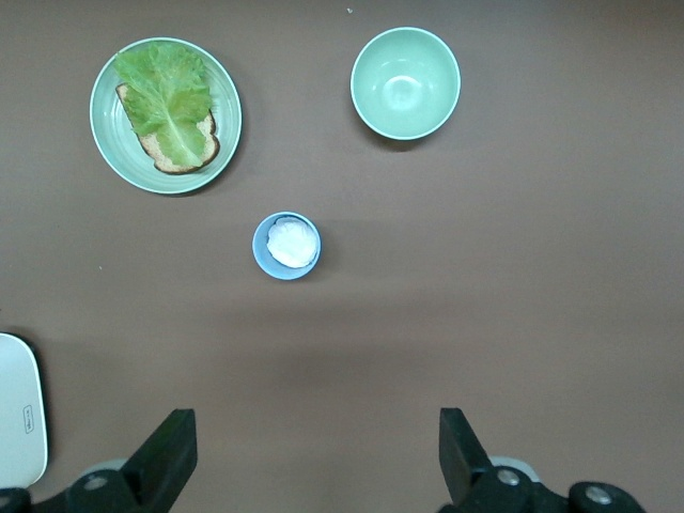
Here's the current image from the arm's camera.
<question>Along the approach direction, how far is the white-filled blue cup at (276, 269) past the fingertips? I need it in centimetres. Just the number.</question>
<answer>35.7</answer>
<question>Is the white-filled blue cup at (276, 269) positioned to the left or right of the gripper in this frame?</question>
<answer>left</answer>
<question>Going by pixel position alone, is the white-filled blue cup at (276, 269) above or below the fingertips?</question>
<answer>above</answer>
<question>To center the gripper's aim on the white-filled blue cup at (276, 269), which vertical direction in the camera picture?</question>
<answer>up</answer>
